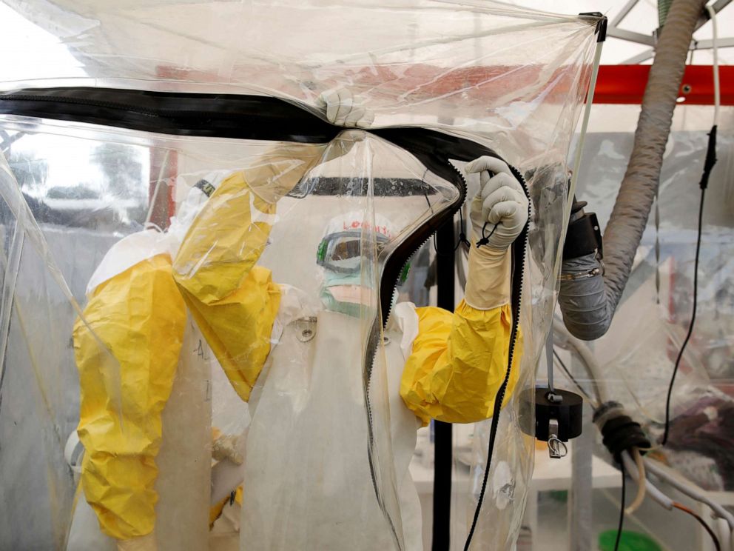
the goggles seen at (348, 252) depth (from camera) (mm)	1325
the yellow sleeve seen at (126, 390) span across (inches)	7.1
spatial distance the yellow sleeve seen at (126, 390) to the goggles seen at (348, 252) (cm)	51.6
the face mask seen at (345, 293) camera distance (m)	1.362
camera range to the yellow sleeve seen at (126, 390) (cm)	135.5
